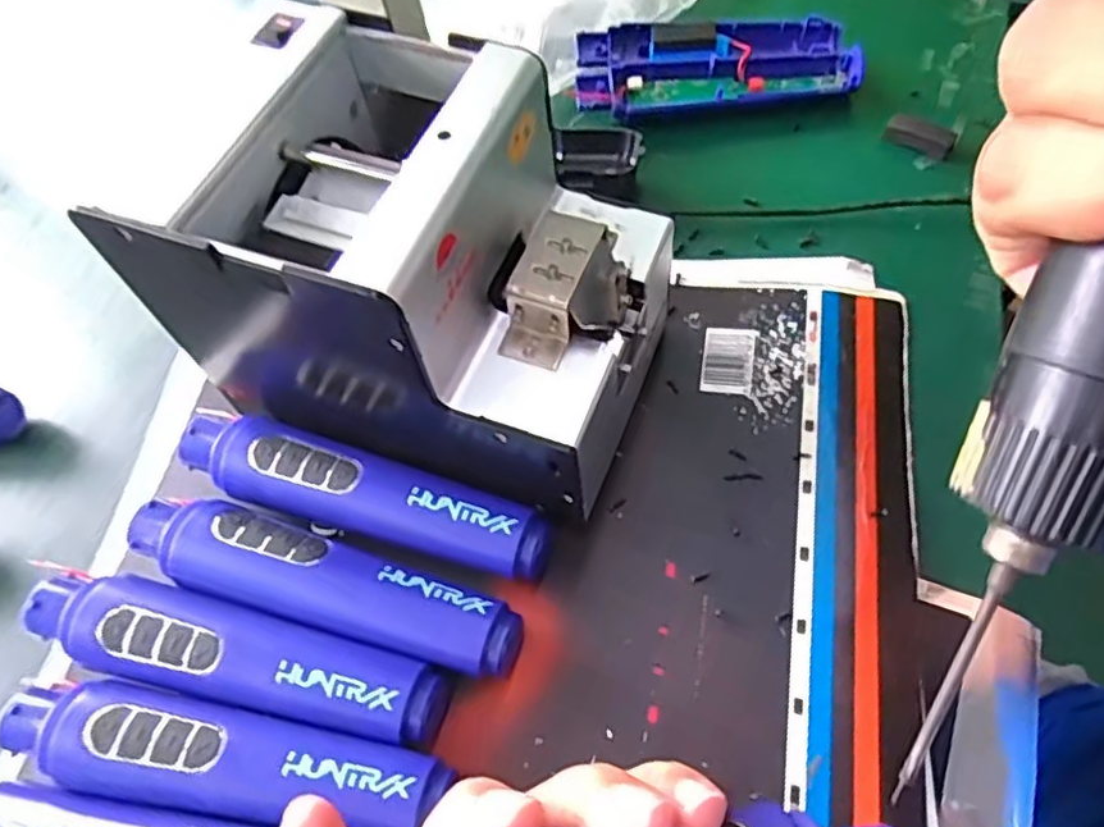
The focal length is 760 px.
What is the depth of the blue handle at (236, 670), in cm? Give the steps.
Endpoints: (24, 602), (447, 708)
Actual span ≈ 17.8 cm
Span in pixels = √((447 - 24)² + (708 - 602)²) = 436 px
Distance = focal length · actual span / span in pixels = 760 · 17.8 / 436 = 31.0 cm
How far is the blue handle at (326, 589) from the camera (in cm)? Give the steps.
Endpoints: (130, 522), (522, 643)
Actual span ≈ 17.5 cm
Span in pixels = √((522 - 130)² + (643 - 522)²) = 410 px
Distance = focal length · actual span / span in pixels = 760 · 17.5 / 410 = 32.4 cm
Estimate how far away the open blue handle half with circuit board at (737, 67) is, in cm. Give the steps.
Endpoints: (575, 72), (865, 63)
Actual span ≈ 18.4 cm
Span in pixels = √((865 - 575)² + (72 - 63)²) = 290 px
Distance = focal length · actual span / span in pixels = 760 · 18.4 / 290 = 48.2 cm
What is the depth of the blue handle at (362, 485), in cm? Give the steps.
Endpoints: (183, 435), (546, 557)
Actual span ≈ 17.3 cm
Span in pixels = √((546 - 183)² + (557 - 435)²) = 383 px
Distance = focal length · actual span / span in pixels = 760 · 17.3 / 383 = 34.3 cm
